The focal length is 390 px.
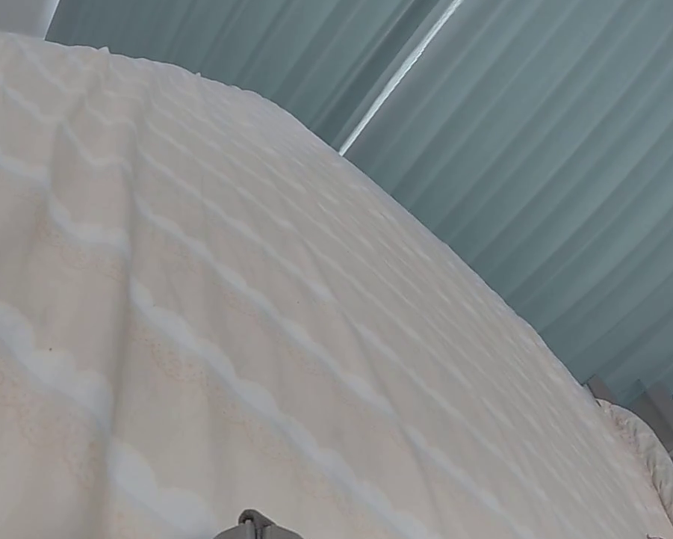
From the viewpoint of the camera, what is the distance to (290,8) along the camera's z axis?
1408mm

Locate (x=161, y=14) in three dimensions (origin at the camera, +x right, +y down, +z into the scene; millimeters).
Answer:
(-708, -1164, 1477)

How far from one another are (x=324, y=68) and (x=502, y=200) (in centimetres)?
82.6

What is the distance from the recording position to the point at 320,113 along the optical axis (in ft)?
4.919

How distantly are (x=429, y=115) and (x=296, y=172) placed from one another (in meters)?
0.987

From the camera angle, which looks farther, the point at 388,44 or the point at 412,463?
the point at 388,44

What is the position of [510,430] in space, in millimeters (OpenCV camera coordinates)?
(206, 176, 413)

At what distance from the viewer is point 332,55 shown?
4.706ft

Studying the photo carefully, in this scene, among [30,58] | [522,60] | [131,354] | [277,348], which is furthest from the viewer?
[522,60]

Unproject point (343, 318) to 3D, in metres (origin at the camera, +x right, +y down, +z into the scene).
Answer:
(0.007, 0.041, 0.331)

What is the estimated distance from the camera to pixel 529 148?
4.559 ft

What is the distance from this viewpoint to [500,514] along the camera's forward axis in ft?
0.878

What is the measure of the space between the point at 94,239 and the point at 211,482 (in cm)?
14.5

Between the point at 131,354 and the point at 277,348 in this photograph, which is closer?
the point at 131,354

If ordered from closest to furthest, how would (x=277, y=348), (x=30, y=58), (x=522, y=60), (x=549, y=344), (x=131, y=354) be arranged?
(x=131, y=354)
(x=277, y=348)
(x=30, y=58)
(x=522, y=60)
(x=549, y=344)

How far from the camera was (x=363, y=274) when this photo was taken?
45.2 centimetres

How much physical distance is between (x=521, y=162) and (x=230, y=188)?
52.53 inches

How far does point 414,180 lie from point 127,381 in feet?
4.806

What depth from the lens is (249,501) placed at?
0.138m

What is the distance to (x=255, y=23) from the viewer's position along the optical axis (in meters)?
1.443

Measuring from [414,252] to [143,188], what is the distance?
1.878ft

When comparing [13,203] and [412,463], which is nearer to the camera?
[13,203]

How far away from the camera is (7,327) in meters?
0.117
